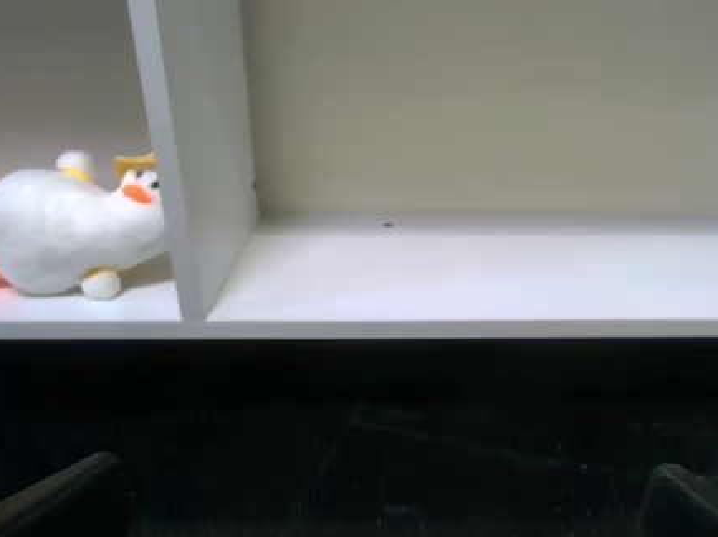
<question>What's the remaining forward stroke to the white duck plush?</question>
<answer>219 millimetres from the fingertips.</answer>
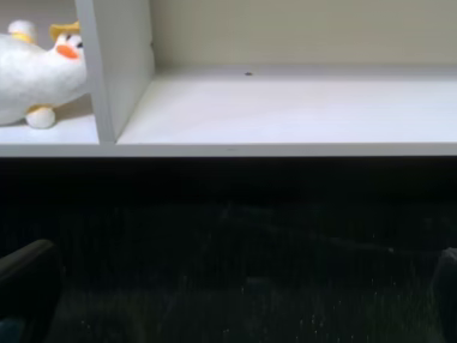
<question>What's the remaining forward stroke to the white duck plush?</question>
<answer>219 millimetres from the fingertips.</answer>
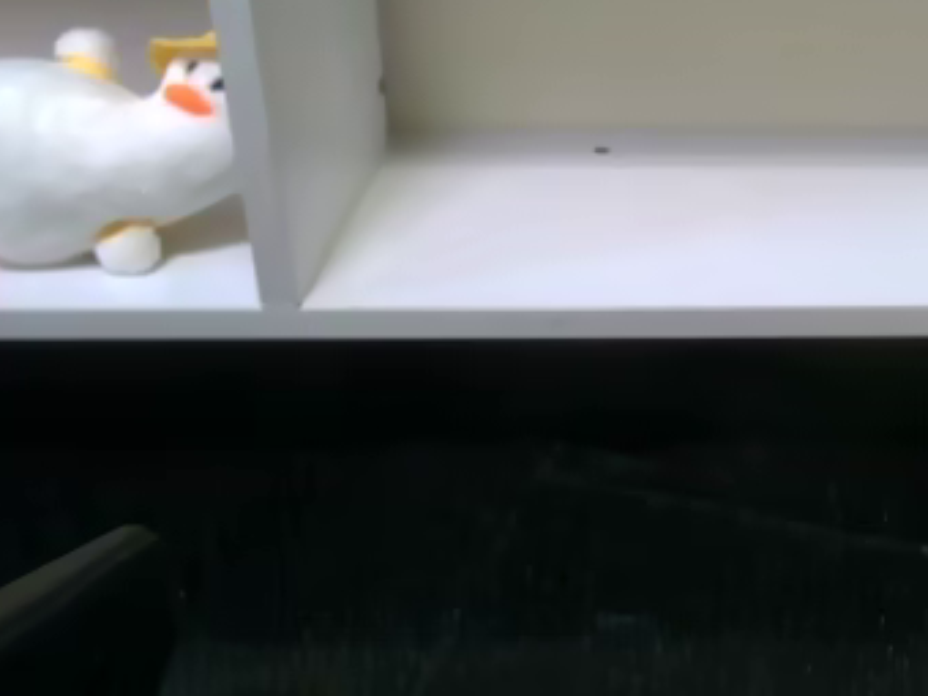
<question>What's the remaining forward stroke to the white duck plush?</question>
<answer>219 millimetres from the fingertips.</answer>
